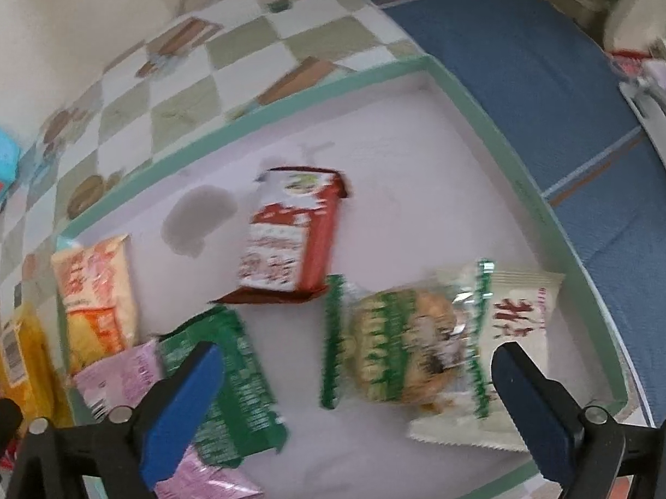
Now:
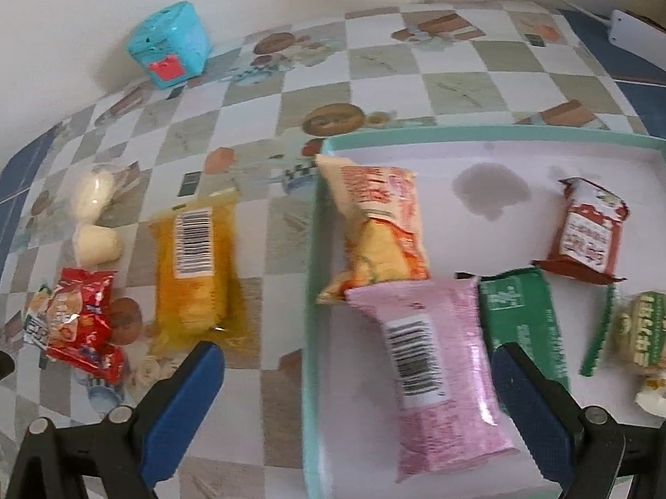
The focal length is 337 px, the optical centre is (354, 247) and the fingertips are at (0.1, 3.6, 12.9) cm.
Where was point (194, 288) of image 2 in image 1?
[23, 392]
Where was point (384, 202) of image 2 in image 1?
[77, 291]
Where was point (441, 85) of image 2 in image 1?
[165, 114]
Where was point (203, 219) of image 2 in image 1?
[13, 335]
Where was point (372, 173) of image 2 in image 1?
[76, 261]
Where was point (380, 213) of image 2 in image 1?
[73, 305]
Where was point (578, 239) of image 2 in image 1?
[256, 257]
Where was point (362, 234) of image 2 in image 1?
[68, 328]
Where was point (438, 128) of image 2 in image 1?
[140, 175]
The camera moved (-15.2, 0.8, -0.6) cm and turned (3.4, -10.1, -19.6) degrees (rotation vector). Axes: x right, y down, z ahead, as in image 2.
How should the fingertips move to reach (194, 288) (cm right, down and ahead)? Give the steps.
In image 1: (23, 392)
Lens distortion: too large to triangulate
Depth by eye: about 18.4 cm
Right of the camera: about -9.6 cm
Down from the camera: about 2.5 cm
Offset = (right, down, depth) - fingertips = (-9.6, 2.5, 18.4) - (0.1, 3.6, 12.9) = (-9.7, -1.1, 5.5) cm
Between the fingers? no
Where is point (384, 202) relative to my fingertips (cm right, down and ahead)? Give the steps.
In image 1: (77, 291)
Lens distortion: too large to triangulate
Depth by eye: about 18.0 cm
Right of the camera = (x - centre x) * depth / focal length = (384 - 354) * 18.0 / 337 = 1.6 cm
Down from the camera = (y - centre y) * depth / focal length = (202 - 247) * 18.0 / 337 = -2.4 cm
Offset = (right, down, depth) - fingertips = (1.6, -2.4, 18.0) - (0.1, 3.6, 12.9) = (1.5, -6.0, 5.1) cm
Between the fingers? no
